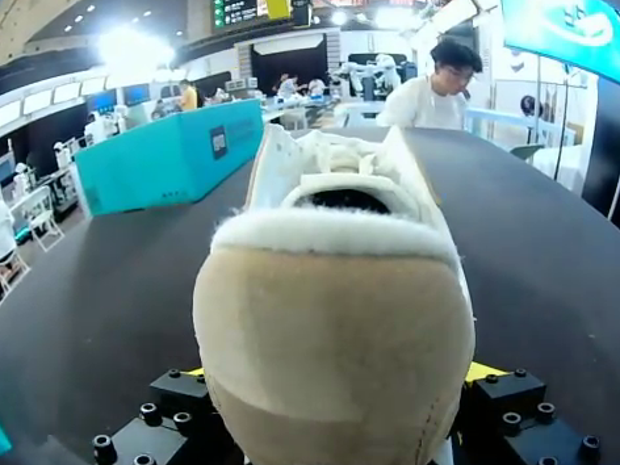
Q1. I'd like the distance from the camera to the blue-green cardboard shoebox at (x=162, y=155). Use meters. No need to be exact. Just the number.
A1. 0.4

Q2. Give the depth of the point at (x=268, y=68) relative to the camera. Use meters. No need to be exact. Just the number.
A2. 5.6

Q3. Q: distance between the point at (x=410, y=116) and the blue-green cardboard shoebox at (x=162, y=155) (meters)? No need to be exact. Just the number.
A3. 1.1

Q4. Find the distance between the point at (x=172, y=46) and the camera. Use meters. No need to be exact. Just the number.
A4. 5.2

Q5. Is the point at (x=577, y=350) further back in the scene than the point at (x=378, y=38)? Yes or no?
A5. no

